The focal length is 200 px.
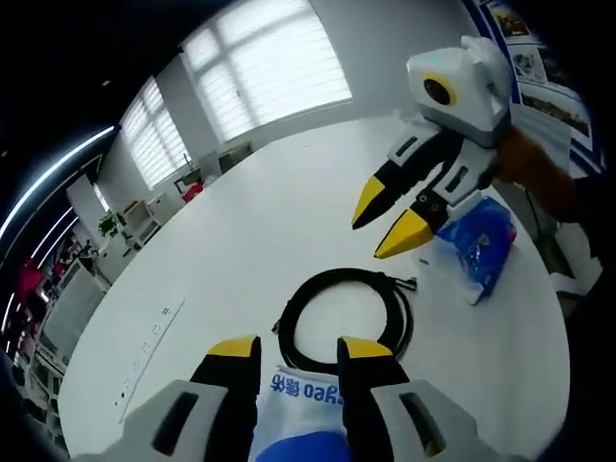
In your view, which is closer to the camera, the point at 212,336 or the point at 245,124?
the point at 212,336

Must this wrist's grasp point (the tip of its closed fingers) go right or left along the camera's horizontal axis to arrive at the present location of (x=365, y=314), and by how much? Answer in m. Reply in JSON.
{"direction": "right", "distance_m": 0.065}

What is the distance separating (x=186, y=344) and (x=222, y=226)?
325 millimetres

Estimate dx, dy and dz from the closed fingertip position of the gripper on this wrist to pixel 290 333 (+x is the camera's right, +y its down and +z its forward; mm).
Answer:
(-13, 45, 79)

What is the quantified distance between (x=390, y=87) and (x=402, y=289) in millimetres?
2007

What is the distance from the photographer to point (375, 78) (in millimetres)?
1341

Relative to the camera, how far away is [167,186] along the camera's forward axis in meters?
3.174

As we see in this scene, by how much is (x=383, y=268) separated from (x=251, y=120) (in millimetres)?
2421

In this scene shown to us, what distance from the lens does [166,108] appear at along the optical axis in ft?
6.820

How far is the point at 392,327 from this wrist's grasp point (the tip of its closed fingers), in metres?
0.097

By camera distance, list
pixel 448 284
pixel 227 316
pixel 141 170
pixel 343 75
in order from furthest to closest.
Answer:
pixel 141 170 > pixel 343 75 > pixel 227 316 > pixel 448 284

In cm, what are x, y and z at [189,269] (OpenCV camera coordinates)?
(-25.1, 5.5, 39.4)

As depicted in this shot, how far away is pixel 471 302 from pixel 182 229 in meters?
0.768

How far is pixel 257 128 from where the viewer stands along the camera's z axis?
6.752 feet

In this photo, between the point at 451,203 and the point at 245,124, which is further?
the point at 245,124

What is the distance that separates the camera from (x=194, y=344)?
0.231 m

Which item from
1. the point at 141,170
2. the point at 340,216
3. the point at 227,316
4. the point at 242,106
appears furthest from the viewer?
the point at 141,170

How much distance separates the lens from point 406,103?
1.403 metres

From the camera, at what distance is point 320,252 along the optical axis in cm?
29.5

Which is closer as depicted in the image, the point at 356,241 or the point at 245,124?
the point at 356,241

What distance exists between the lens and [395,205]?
32.3cm

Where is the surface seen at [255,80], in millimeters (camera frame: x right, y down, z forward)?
(-537, -1787, 1664)

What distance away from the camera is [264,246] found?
35.7cm

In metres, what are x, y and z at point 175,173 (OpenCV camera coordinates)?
(-2.262, -1.228, 2.926)

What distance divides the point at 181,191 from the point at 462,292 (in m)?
3.114

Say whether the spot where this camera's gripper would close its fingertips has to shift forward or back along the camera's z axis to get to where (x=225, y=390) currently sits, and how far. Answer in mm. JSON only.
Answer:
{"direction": "back", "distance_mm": 73}

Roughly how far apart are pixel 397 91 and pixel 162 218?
343.9 centimetres
